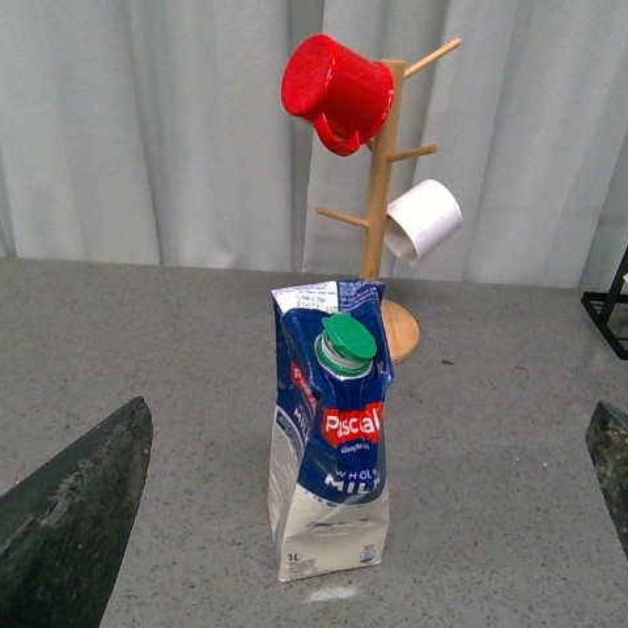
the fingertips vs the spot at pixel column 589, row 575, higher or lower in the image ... higher
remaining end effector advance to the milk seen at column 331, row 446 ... 12.2 cm
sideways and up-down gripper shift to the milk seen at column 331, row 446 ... left: 0.3 cm, down: 12.2 cm
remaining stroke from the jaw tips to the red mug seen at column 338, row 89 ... 35.9 cm
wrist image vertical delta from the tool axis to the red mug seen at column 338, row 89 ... up: 2.1 cm
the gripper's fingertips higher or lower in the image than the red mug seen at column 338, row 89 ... lower
